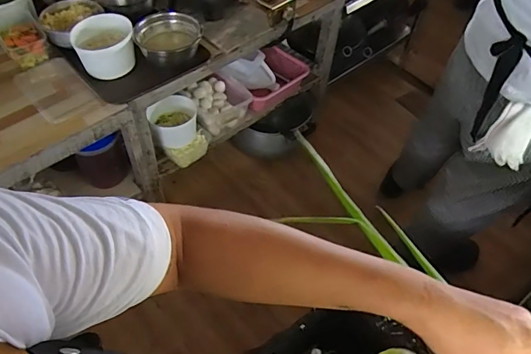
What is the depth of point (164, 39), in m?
1.15
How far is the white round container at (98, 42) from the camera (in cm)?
119.9
